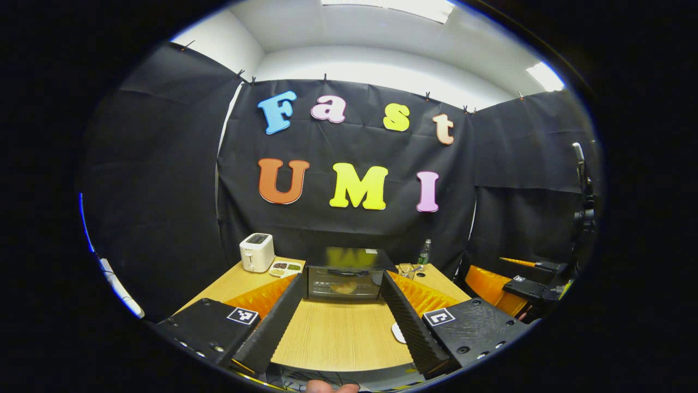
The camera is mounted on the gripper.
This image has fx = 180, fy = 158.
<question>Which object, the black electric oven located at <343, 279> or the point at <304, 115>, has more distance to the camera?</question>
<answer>That's the point at <304, 115>.</answer>
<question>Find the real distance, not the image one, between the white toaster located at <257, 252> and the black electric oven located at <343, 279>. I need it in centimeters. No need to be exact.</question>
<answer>Approximately 38 centimeters.</answer>
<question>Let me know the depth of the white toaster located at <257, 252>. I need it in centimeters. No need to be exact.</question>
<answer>Roughly 62 centimeters from the viewpoint.</answer>
